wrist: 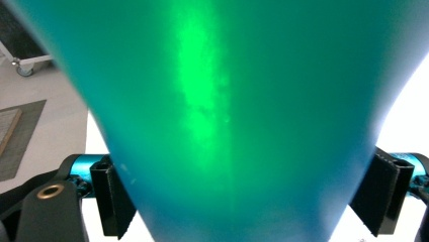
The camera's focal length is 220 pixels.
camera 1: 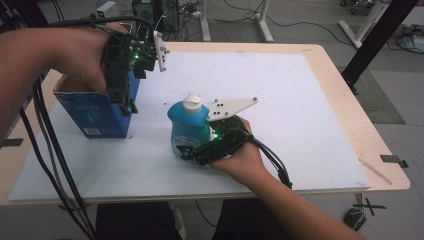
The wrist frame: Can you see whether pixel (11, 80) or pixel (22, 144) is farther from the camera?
pixel (11, 80)
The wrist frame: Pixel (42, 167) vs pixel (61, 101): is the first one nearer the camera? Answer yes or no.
yes
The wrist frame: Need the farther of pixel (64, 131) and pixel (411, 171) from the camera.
pixel (64, 131)
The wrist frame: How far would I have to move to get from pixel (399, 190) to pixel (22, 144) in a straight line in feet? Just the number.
5.4
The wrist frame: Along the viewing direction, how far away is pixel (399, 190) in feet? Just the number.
0.2
